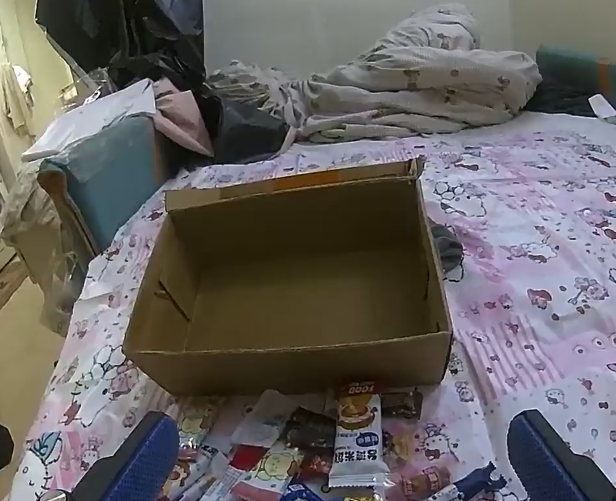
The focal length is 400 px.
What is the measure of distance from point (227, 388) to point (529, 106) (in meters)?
1.320

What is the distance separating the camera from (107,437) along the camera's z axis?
344 millimetres

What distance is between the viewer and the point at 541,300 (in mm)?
383

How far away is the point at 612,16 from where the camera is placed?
89.7cm

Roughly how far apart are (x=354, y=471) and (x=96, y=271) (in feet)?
1.969

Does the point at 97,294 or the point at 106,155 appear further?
the point at 106,155

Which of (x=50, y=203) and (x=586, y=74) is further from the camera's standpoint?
(x=586, y=74)

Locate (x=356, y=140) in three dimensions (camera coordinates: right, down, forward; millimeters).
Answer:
(132, -313, 1100)

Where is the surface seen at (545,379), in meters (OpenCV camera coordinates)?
(0.211, 0.111, 0.300)

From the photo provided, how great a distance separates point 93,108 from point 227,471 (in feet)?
3.821

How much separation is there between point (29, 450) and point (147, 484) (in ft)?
1.353

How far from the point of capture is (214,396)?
0.382m

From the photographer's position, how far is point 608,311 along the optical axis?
0.340 meters

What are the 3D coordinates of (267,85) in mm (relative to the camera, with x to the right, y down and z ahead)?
(-144, -565, 1296)

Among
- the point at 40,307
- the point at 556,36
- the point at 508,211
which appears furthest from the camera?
the point at 40,307

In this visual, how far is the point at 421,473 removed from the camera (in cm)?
26.4

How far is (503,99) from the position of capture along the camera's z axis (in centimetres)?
105.7

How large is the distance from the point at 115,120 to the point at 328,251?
816mm

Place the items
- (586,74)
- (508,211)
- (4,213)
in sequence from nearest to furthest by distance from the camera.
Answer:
(508,211), (4,213), (586,74)

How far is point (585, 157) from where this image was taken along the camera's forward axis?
2.414 feet

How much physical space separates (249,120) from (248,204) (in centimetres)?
76.2

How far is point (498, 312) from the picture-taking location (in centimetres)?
39.3
